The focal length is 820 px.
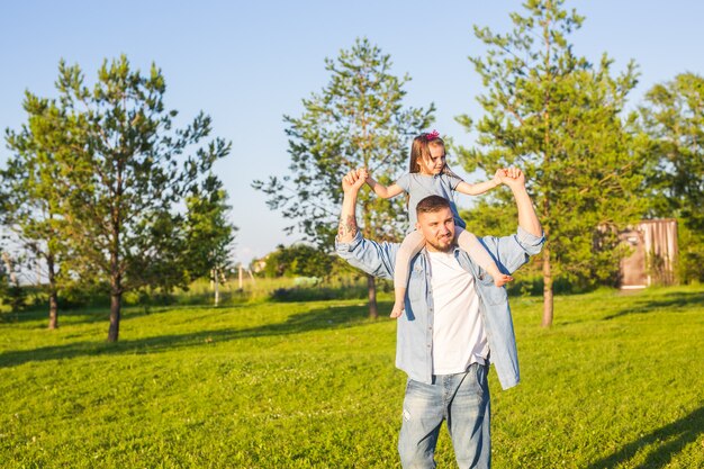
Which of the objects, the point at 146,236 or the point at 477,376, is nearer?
the point at 477,376

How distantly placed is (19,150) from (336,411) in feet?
57.5

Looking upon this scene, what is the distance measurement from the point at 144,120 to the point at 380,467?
1590 centimetres

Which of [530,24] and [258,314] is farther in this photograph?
[258,314]

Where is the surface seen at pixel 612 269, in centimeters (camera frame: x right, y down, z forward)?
(676, 91, 2131)

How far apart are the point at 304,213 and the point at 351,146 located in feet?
9.08

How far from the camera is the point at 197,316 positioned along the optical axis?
99.2ft

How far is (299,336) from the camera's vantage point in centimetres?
2289

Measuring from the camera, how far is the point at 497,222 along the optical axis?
20875 mm

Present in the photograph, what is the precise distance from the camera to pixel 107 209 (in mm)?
21922

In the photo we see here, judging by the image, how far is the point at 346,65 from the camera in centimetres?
2719

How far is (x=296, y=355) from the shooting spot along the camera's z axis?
17.1m

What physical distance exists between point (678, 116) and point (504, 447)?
42.9 m

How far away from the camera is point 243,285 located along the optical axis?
43.5 metres

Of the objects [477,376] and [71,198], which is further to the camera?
[71,198]

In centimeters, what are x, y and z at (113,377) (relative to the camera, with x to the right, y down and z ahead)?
(-440, 263, 1511)

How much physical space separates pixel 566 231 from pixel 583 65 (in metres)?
4.18

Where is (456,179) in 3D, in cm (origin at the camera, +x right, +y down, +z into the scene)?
(76, -40, 600)

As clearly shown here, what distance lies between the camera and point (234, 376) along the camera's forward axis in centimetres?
1442

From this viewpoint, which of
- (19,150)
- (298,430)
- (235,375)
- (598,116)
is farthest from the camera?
(19,150)

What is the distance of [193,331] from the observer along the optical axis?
85.9 feet

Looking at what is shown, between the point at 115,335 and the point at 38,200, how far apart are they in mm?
7203

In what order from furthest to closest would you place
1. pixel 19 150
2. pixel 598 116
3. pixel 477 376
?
1. pixel 19 150
2. pixel 598 116
3. pixel 477 376
